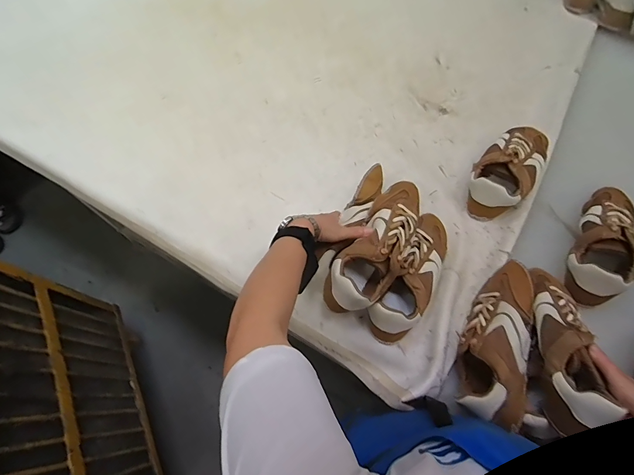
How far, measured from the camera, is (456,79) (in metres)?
0.830

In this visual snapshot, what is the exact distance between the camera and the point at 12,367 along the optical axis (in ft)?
2.387

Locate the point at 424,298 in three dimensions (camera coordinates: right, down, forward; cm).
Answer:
(17.0, 9.6, 56.5)

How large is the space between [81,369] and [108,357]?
5.28 inches

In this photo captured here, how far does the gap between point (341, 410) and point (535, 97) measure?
764 mm

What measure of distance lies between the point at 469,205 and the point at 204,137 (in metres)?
0.580

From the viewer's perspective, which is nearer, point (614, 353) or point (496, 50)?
point (614, 353)

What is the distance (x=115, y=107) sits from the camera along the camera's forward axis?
0.815 m

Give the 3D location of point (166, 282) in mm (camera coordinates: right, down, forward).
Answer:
(-640, 191, 1525)

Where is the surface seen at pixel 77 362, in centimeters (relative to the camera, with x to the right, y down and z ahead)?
(-61.6, 32.2, 92.2)

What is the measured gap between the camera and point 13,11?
3.381 feet

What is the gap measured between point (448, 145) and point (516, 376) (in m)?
0.472

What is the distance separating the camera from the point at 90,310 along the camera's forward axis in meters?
1.091

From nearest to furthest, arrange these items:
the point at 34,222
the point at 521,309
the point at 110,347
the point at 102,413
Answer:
1. the point at 521,309
2. the point at 102,413
3. the point at 110,347
4. the point at 34,222

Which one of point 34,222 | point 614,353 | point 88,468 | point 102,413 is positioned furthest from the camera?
point 34,222

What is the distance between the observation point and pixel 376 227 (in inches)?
21.82

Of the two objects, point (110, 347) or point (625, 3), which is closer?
point (625, 3)

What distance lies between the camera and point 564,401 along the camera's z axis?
444 mm

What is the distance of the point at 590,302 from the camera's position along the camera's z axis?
581mm

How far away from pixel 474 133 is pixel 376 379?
0.550 metres

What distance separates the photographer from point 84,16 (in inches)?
39.43

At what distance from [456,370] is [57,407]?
835 mm
